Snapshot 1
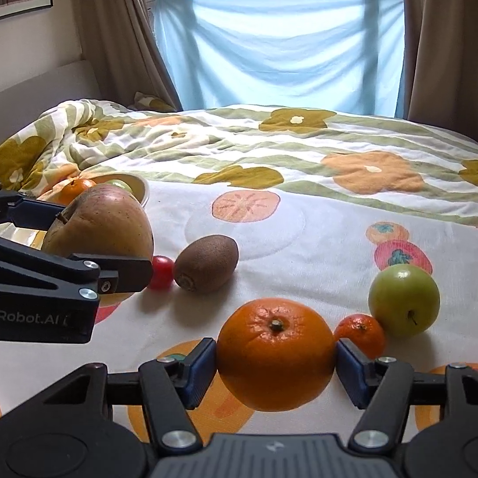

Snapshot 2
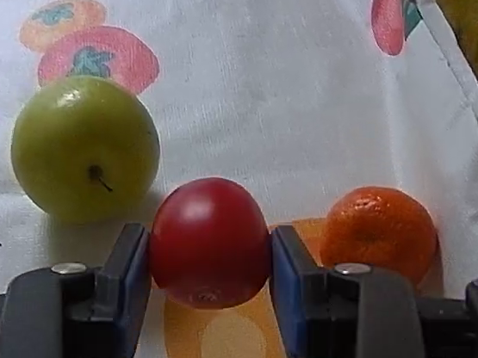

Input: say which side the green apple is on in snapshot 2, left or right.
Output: Left.
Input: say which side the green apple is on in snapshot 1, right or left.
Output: Right.
